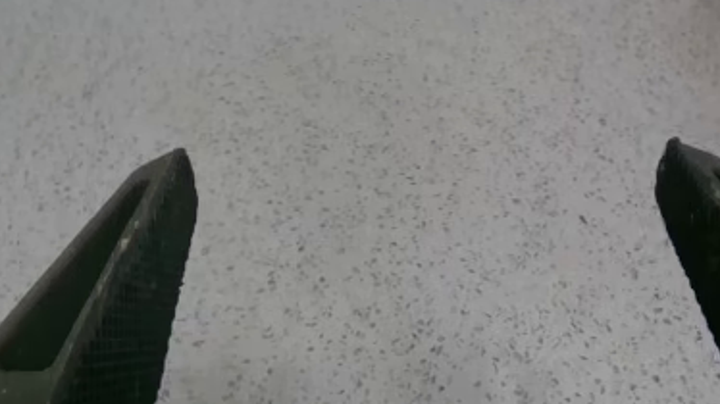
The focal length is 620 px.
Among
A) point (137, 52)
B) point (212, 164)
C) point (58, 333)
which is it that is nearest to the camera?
point (58, 333)

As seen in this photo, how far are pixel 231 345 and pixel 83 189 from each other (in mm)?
138

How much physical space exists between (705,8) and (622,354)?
349mm

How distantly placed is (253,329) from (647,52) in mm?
344

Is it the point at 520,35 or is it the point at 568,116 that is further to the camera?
the point at 520,35

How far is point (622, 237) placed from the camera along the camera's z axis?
320mm

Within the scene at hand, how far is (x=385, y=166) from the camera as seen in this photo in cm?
36.0

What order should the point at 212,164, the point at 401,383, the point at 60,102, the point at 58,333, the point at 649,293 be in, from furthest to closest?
the point at 60,102
the point at 212,164
the point at 649,293
the point at 401,383
the point at 58,333

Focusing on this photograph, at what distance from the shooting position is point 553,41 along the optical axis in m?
0.452

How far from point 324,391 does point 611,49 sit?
33.1cm

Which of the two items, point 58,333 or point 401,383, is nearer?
point 58,333

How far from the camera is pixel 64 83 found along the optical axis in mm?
418

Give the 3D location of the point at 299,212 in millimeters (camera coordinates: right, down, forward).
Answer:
(-32, 6, 334)

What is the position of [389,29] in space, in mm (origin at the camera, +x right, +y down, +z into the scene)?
(23, -129, 464)

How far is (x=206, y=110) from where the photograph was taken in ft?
1.303

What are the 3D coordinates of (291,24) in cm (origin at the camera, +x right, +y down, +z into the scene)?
(-5.1, -13.5, 47.0)

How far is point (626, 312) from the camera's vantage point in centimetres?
28.8

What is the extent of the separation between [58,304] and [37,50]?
1.394 ft

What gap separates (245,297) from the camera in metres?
0.296

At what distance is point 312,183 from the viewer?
13.77 inches

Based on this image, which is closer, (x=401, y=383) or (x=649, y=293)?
(x=401, y=383)

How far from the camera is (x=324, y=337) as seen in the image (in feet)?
0.920

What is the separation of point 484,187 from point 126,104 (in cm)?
23.2
